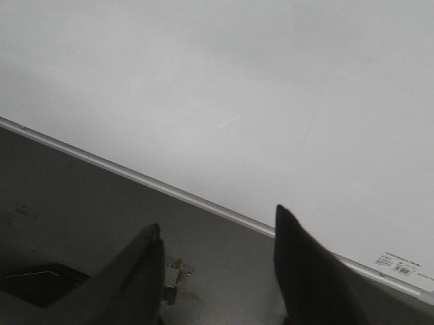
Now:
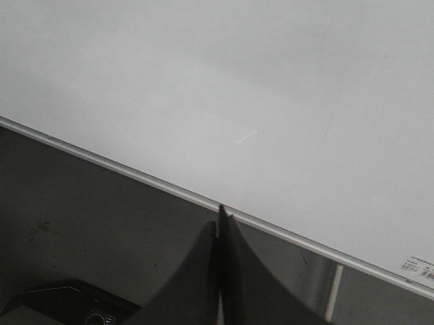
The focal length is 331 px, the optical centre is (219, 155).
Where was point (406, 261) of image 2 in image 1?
[380, 256]
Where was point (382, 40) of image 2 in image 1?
[367, 41]
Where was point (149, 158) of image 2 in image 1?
[128, 151]
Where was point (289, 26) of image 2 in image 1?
[274, 22]
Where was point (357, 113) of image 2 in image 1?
[339, 113]
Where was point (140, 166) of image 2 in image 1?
[118, 159]
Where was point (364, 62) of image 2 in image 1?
[348, 63]
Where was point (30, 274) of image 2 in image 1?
[9, 258]
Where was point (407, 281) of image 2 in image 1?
[381, 275]
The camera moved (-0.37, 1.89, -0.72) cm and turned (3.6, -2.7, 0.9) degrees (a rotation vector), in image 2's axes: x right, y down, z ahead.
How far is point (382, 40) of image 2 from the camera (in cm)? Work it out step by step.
Same point in image 1: (367, 41)
Lens distortion: small
Corrected for the turn = (367, 41) rotated by (-3.6, 2.7, -0.9) degrees = (381, 59)
Disparity in y = 59 - 40 = 19 px
Pixels from centre = 59 - 155 = -96 px
Depth = (focal length * move down - pixels from centre * move ahead) / disparity = (331 * 1.89 - (-96) * (-0.72)) / 19 = (625.59 - 69.12) / 19 = 556.47 / 19 = 29.3 cm
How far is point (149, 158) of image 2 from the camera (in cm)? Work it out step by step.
Same point in image 1: (128, 151)
Lens distortion: small
Corrected for the turn = (128, 151) rotated by (-3.6, 2.7, -0.9) degrees = (145, 173)
Disparity in y = 173 - 158 = 15 px
Pixels from centre = 173 - 155 = 18 px
Depth = (focal length * move down - pixels from centre * move ahead) / disparity = (331 * 1.89 - 18 * (-0.72)) / 15 = (625.59 - (-12.96)) / 15 = 638.55 / 15 = 42.6 cm
